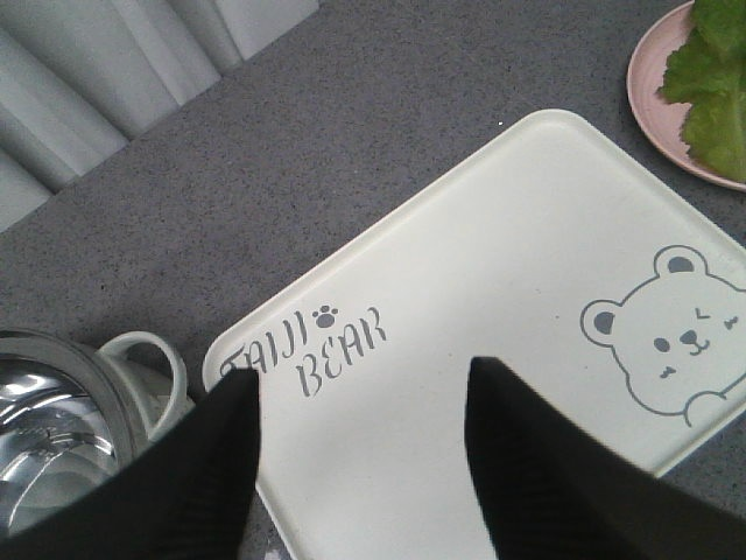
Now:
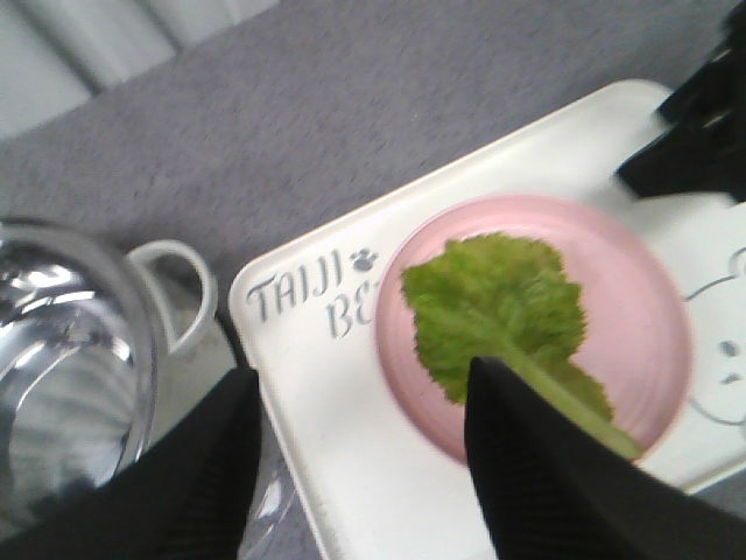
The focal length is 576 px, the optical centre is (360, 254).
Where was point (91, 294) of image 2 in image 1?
[67, 394]
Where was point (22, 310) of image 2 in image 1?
[4, 421]
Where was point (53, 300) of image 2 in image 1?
[32, 406]
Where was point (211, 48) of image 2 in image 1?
[158, 134]
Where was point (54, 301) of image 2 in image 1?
[33, 406]
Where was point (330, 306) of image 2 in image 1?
[299, 366]
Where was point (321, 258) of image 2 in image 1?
[285, 321]
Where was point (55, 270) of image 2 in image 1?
[31, 376]
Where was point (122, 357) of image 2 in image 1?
[106, 451]
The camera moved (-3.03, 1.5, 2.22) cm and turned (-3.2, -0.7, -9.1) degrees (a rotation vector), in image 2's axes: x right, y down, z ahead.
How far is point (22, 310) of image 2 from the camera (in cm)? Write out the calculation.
Same point in image 1: (4, 421)
Lens distortion: small
With the camera's turn undone = (4, 421) rotated by (3.2, 0.7, 9.1) degrees = (-1, 329)
Parallax in x = -1 − 22 = -23 px
Pixels from centre = -1 − 360 = -361 px
Depth = (focal length × move right − pixels from centre × move ahead) ÷ parallax = (576 × (-3.03) − (-361) × 2.22) ÷ (-23) = (-1745.28 − (-801.42)) ÷ (-23) = -943.86 ÷ (-23) = 41.0 cm
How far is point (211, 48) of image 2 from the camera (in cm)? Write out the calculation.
Same point in image 1: (158, 134)
Lens distortion: small
With the camera's turn undone = (158, 134) rotated by (3.2, 0.7, 9.1) degrees = (187, 70)
Parallax in x = 187 − 211 = -24 px
Pixels from centre = 187 − 360 = -173 px
Depth = (focal length × move right − pixels from centre × move ahead) ÷ parallax = (576 × (-3.03) − (-173) × 2.22) ÷ (-24) = (-1745.28 − (-384.06)) ÷ (-24) = -1361.22 ÷ (-24) = 56.7 cm
